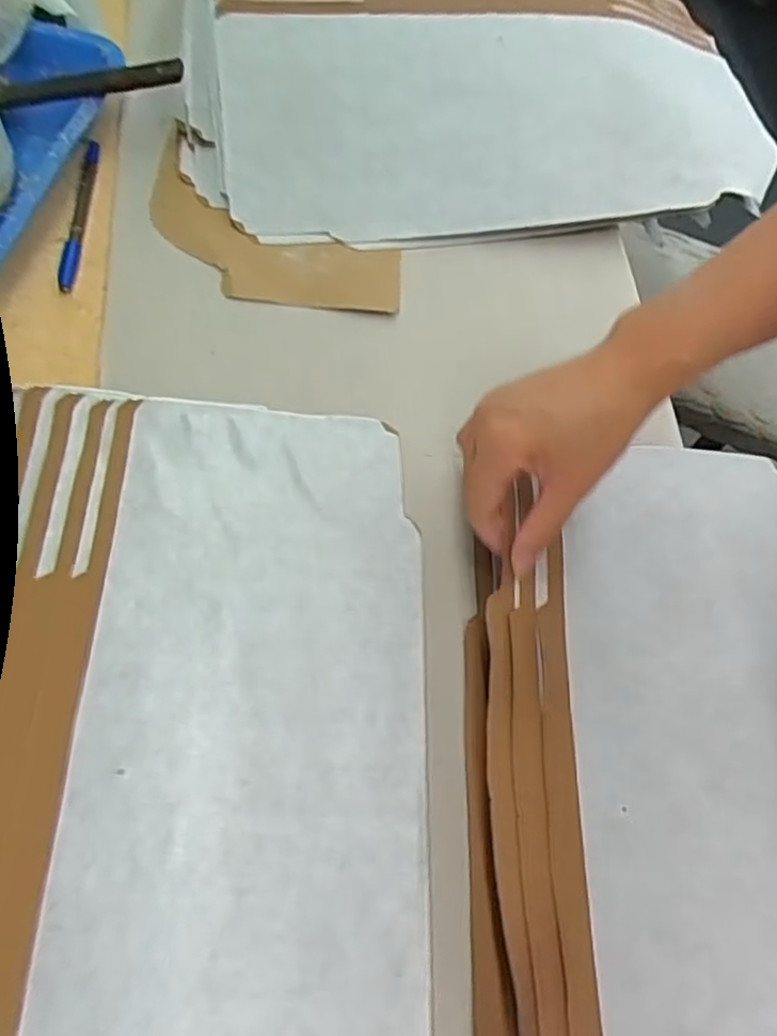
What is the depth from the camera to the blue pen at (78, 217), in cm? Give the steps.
Opposite edges: (96, 142), (63, 293)
True size across the view ≈ 11.3 cm
Size in pixels = √((96 − 63)² + (293 − 142)²) = 155 px
Focal length ≈ 710 px
Depth = focal length × true size / size in pixels = 710 × 11.3 / 155 = 51.8 cm
